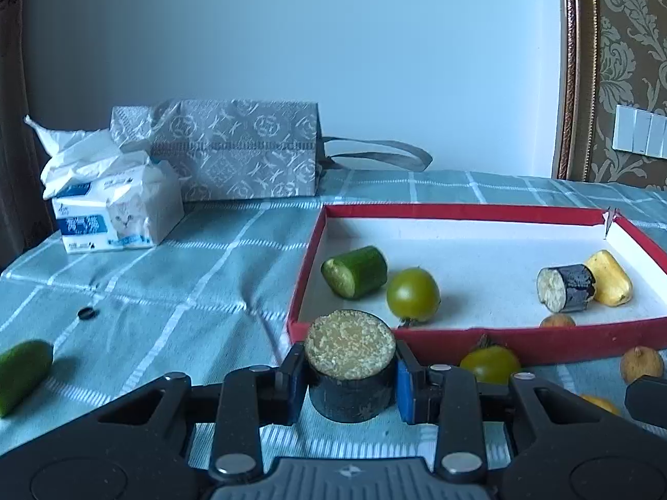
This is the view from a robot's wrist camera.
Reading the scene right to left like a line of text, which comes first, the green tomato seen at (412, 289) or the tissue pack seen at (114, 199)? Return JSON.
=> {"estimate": "the green tomato"}
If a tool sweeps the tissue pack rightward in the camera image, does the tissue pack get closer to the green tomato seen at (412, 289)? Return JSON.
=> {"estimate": "yes"}
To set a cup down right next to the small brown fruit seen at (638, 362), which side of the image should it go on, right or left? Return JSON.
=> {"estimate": "right"}
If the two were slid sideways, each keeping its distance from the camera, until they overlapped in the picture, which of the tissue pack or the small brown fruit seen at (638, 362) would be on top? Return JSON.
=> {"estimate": "the small brown fruit"}
